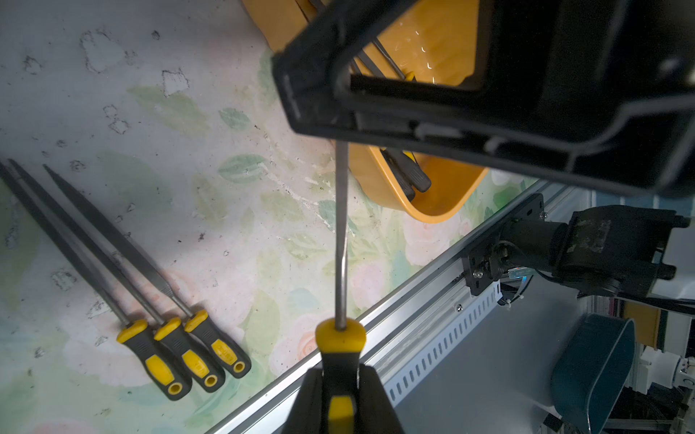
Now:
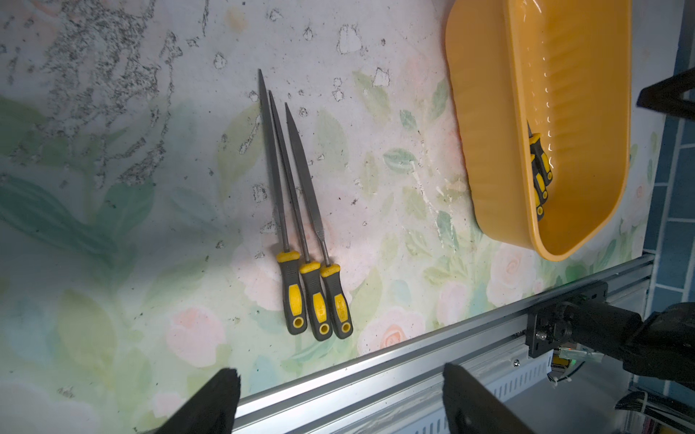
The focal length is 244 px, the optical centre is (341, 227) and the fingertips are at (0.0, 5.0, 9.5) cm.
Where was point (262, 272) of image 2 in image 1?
[113, 355]
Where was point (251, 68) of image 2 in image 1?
out of view
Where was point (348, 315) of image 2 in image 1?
[237, 354]
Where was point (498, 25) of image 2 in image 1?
out of view
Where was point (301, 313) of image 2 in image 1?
[174, 379]
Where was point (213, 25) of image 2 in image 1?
out of view
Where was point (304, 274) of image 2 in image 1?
[161, 340]
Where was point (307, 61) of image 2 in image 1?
[50, 101]
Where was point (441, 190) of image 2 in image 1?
[313, 179]
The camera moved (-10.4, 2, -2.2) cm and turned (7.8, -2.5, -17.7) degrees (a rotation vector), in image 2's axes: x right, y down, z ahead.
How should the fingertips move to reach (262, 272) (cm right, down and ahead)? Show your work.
Same point in image 1: (113, 355)
Lens distortion: small
Corrected for the turn = (113, 355) rotated by (-7.8, 2.5, 17.7) degrees = (86, 315)
Shift in x = 86 - 262 = -176 px
Pixels from centre = 86 - 341 = -255 px
Depth = (focal length * move right - pixels from centre * move ahead) / shift = (244 * (-10.4) - (-255) * (-2.2)) / (-176) = (-2537.6 - 561) / (-176) = -3098.6 / (-176) = 17.6 cm
Right of the camera: about -5.7 cm
Down from the camera: about 3.0 cm
Offset = (right, down, depth) - fingertips = (-5.7, 3.0, 17.6) - (0.0, 5.0, 9.5) = (-5.7, -2.0, 8.1) cm
Would the fingertips close on that exact spot? no
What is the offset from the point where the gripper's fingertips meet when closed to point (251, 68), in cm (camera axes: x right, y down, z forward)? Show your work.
Same point in image 1: out of view, so can't triangulate
Estimated depth: about 15.7 cm
Right of the camera: about -5.8 cm
Down from the camera: about -9.6 cm
Offset = (right, down, depth) - fingertips = (-5.8, -9.6, 15.7) - (0.0, 5.0, 9.5) = (-5.8, -14.6, 6.2) cm
Would the fingertips close on that exact spot? no
